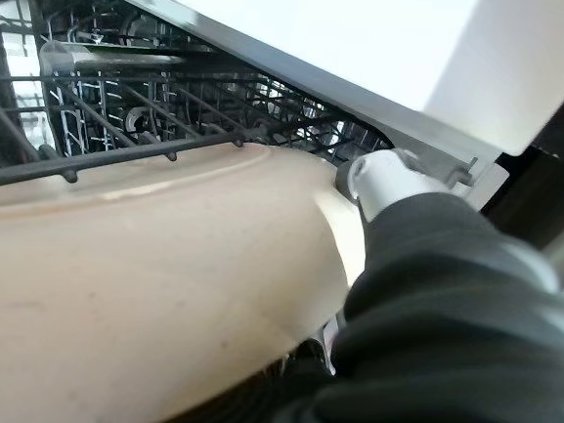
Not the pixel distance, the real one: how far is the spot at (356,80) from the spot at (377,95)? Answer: 0.009m or so.
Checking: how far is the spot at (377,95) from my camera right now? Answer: It's 0.105m away.
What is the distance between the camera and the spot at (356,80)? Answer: About 0.107m.
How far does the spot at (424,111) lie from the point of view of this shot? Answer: The depth is 0.097m.
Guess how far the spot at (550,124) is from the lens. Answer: Roughly 0.081m.
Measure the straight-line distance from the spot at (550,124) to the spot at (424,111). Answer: About 0.031m apart.
